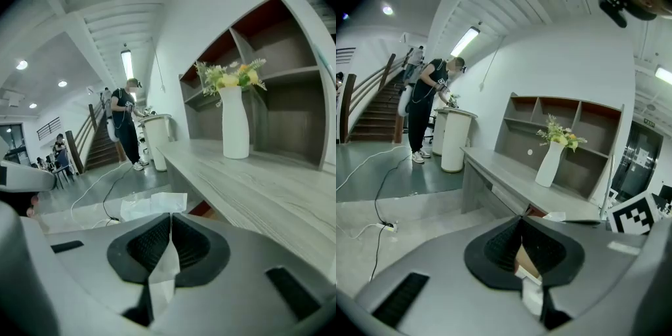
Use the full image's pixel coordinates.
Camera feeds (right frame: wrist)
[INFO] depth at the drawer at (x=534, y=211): 39.2 centimeters
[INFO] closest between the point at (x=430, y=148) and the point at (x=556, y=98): the point at (x=556, y=98)
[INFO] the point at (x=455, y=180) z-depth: 110.4 centimeters
